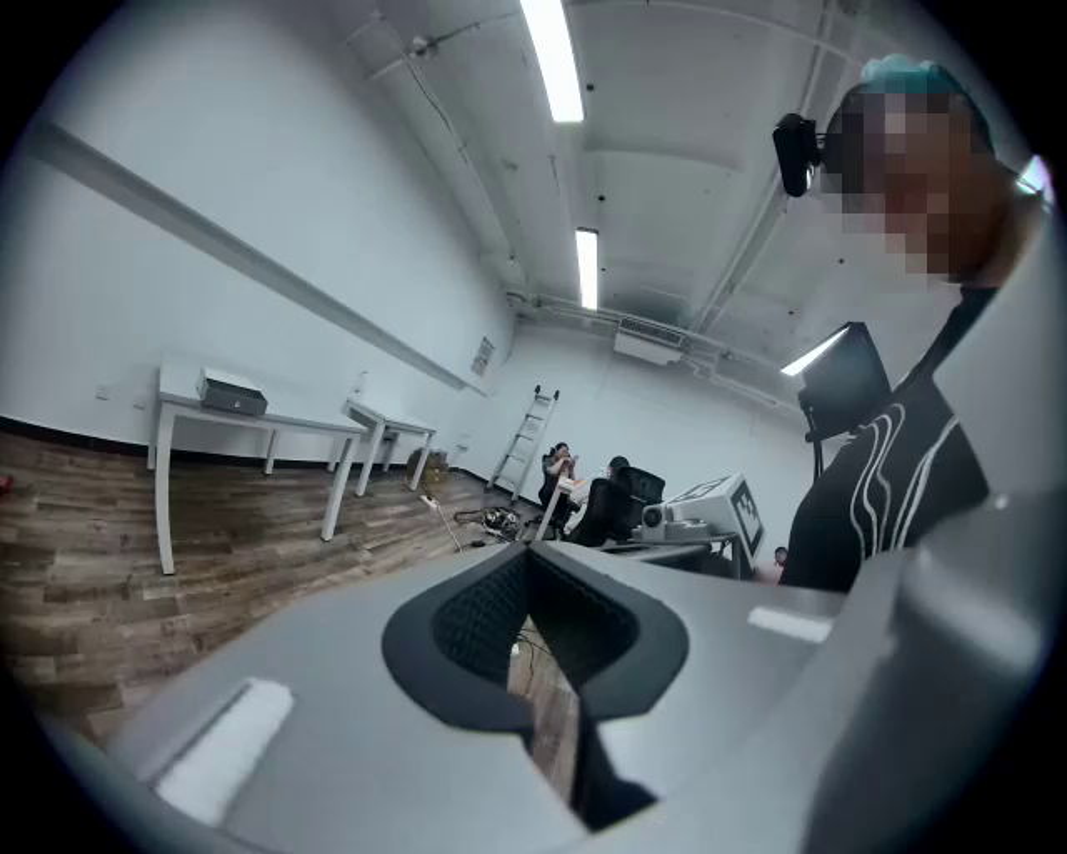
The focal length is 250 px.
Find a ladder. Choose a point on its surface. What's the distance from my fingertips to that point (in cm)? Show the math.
Where the fingertips would meet: pixel (549, 541), depth ~ 11.0 cm
Ladder: pixel (524, 446), depth ~ 402.4 cm
Ahead = object depth - fingertip depth = 402.4 - 11.0 = 391.4 cm
Right of the fingertips ~ -14.0 cm
Down from the fingertips ~ 27.7 cm
Total distance = sqrt(ahead**2 + right**2 + down**2) = sqrt(391.4**2 + (-14.0)**2 + 27.7**2) = 392.6 cm
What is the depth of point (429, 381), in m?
3.01
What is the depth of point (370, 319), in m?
1.83
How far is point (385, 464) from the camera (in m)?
2.73
